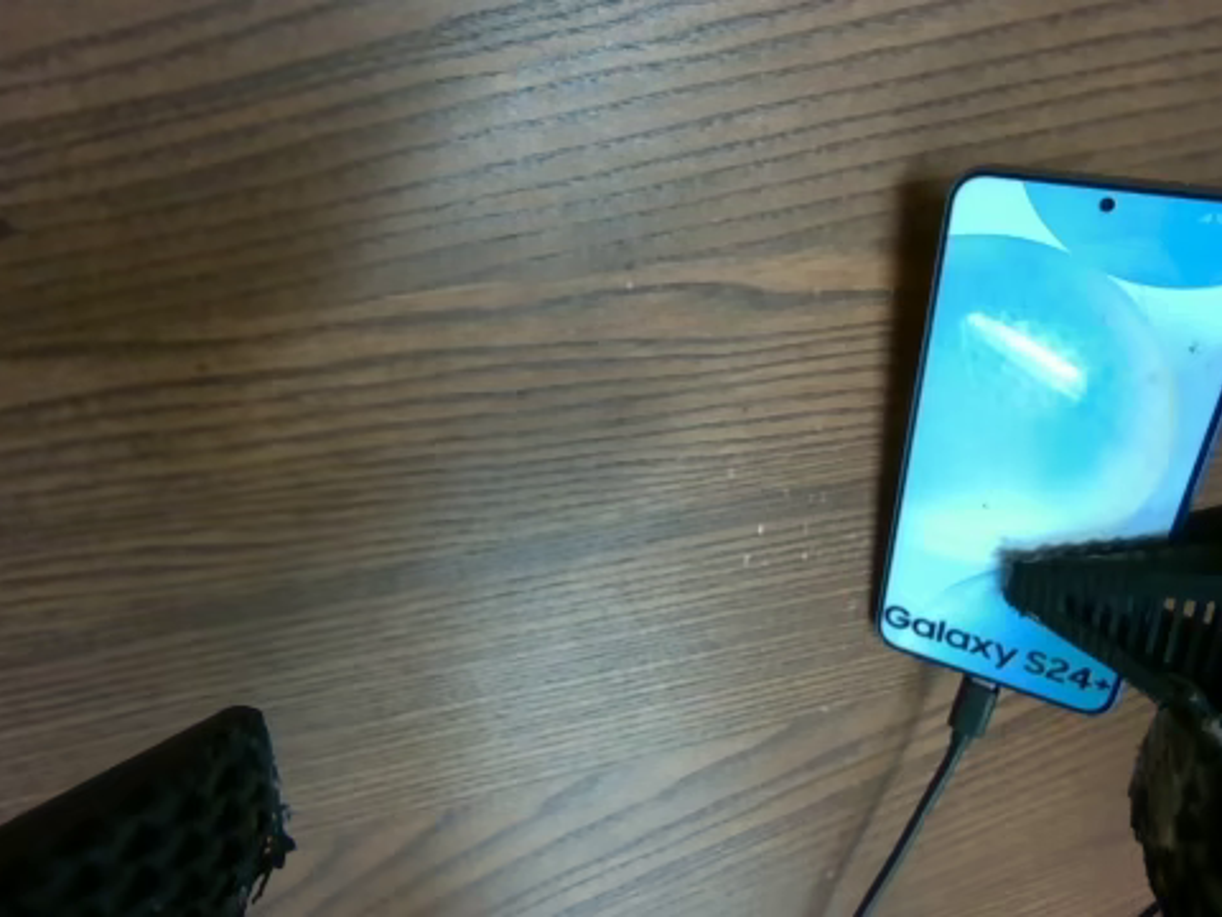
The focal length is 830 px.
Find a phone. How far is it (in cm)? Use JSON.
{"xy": [1101, 276], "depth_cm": 20.5}
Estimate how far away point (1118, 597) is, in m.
0.23
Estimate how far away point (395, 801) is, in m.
0.26
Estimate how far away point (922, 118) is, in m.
0.23
